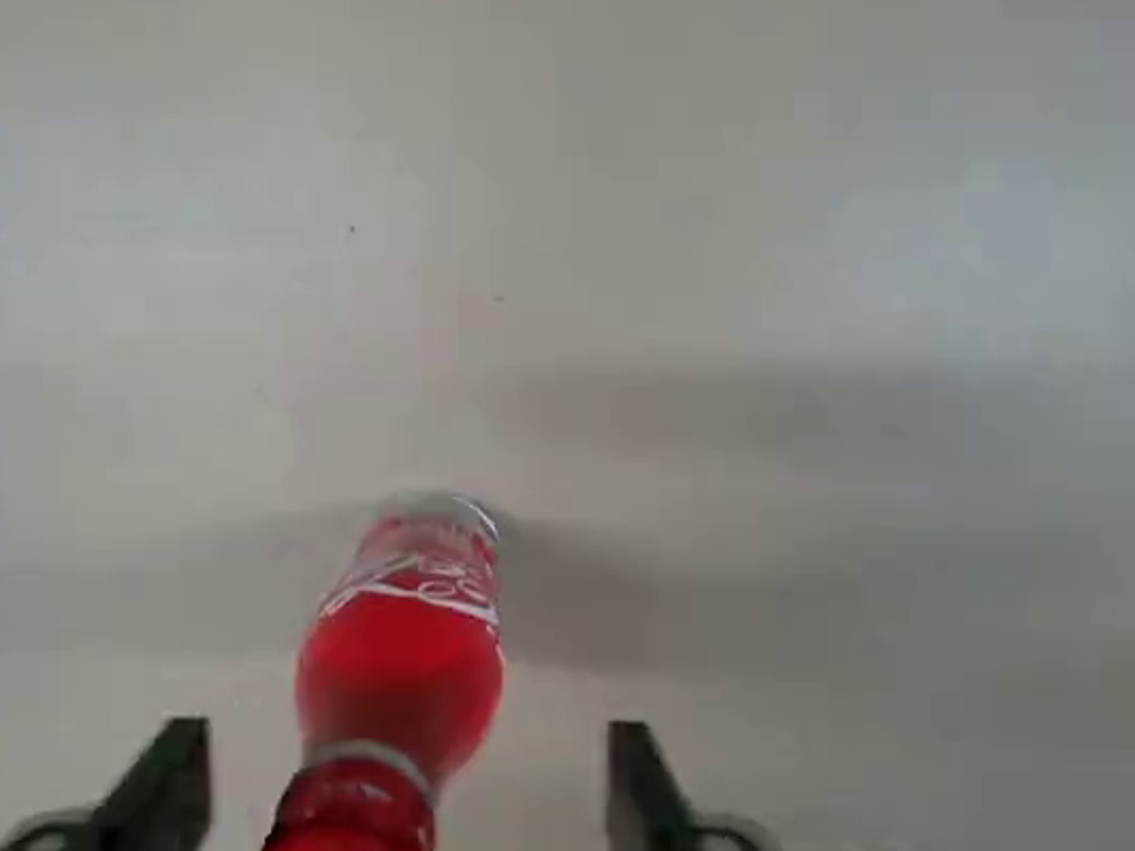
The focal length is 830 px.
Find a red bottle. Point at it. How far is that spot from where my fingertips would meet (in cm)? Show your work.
Where the fingertips would meet: at (412, 745), depth ~ 15.6 cm
Red bottle: at (402, 666), depth ~ 18.1 cm
Ahead = object depth - fingertip depth = 18.1 - 15.6 = 2.5 cm
Right of the fingertips ~ -0.3 cm
Down from the fingertips ~ -0.9 cm
Straight-line distance = sqrt(ahead**2 + right**2 + down**2) = sqrt(2.5**2 + (-0.3)**2 + (-0.9)**2) = 2.7 cm
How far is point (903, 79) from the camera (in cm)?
27.6
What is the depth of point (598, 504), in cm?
30.9
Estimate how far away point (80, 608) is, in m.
0.33
